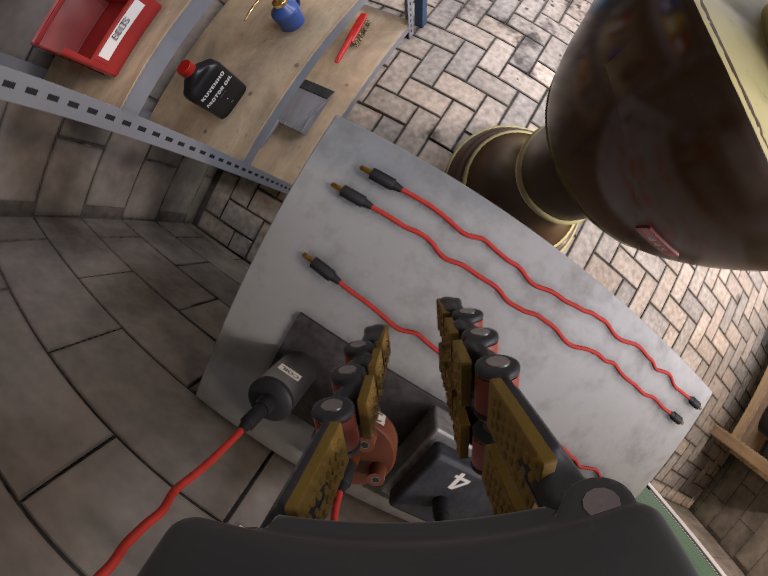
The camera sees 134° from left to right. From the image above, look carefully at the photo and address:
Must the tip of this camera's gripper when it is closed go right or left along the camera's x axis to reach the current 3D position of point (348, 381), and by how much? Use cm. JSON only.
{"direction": "left", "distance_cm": 2.9}

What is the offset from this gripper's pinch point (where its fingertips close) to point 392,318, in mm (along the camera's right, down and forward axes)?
(-4, 9, 279)

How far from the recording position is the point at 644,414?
42.6cm

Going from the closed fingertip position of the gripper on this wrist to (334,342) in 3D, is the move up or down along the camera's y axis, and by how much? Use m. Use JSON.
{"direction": "down", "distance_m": 0.043}

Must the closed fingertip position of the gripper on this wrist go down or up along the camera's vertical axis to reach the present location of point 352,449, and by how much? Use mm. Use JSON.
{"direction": "down", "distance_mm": 24}

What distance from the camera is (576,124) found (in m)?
0.286

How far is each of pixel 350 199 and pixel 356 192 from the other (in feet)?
0.040

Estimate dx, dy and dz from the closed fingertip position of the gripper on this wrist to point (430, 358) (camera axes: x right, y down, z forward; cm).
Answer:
(4.9, 6.5, 28.2)

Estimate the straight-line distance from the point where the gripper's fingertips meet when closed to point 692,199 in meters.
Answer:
0.263

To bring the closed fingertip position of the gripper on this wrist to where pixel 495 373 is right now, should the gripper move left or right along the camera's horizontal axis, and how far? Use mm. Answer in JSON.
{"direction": "right", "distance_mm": 18}

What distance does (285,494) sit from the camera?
6.8 centimetres

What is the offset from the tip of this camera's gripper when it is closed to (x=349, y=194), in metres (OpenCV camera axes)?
(-0.060, -0.154, 0.247)

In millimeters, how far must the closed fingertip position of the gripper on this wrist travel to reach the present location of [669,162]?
254

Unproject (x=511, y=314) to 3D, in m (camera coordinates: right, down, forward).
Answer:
(0.176, 0.037, 0.429)

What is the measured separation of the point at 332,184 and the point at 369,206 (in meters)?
0.059

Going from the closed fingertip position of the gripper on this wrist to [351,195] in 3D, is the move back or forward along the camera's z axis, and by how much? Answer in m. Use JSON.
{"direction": "forward", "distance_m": 0.247}

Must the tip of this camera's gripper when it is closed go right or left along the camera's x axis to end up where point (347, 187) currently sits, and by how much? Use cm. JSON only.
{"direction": "left", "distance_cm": 6.3}

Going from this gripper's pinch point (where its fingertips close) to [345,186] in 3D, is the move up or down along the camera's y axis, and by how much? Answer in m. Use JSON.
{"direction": "up", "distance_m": 0.166}

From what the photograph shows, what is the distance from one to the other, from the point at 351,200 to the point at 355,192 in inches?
0.46

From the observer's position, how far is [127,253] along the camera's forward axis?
2.452 feet
